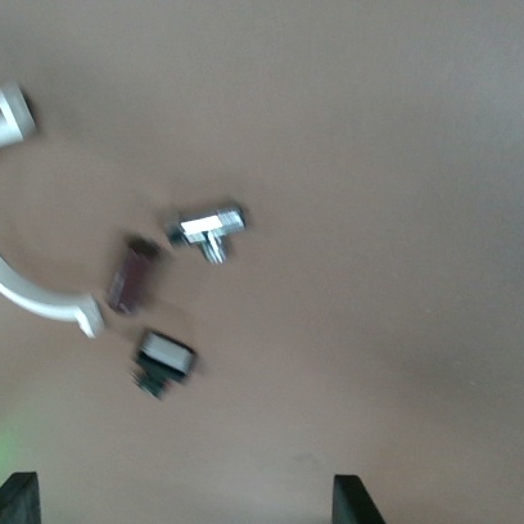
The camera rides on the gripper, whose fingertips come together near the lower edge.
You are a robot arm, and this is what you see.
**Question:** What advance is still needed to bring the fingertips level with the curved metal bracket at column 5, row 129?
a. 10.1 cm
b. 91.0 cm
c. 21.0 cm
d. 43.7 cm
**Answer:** c. 21.0 cm

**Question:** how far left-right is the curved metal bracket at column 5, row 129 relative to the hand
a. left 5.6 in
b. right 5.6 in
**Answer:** a. left 5.6 in

